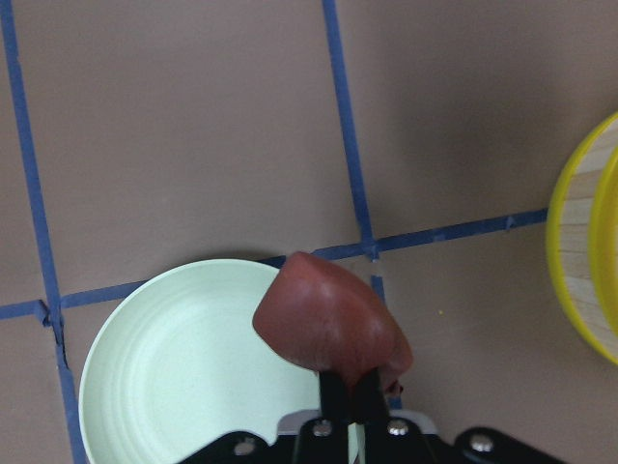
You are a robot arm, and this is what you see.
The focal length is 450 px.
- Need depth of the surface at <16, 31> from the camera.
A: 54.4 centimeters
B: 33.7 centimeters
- B
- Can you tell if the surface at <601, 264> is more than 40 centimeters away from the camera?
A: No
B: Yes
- A
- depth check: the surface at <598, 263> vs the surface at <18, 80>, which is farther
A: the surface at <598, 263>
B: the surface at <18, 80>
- B
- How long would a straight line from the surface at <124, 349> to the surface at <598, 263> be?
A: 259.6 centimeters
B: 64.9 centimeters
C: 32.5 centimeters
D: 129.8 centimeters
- C
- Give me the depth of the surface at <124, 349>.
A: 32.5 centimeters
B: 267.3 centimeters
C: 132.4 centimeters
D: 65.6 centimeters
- A
